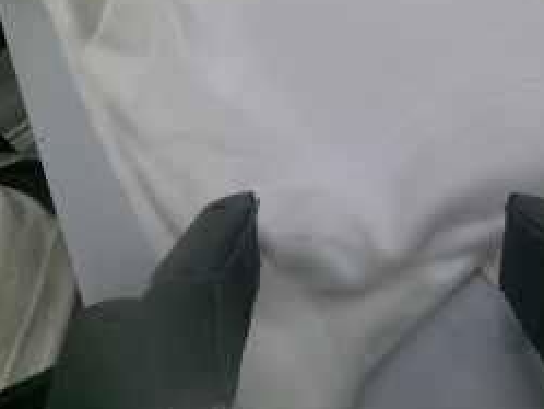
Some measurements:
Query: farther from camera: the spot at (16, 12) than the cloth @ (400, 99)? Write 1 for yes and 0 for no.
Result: 1
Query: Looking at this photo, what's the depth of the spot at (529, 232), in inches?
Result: approximately 3.0 inches
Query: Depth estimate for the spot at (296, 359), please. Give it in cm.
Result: approximately 11.8 centimetres
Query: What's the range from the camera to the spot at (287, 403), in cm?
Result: approximately 11.3 centimetres
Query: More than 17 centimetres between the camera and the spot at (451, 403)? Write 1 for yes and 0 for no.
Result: 0
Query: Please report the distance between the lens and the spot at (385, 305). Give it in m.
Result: approximately 0.113 metres
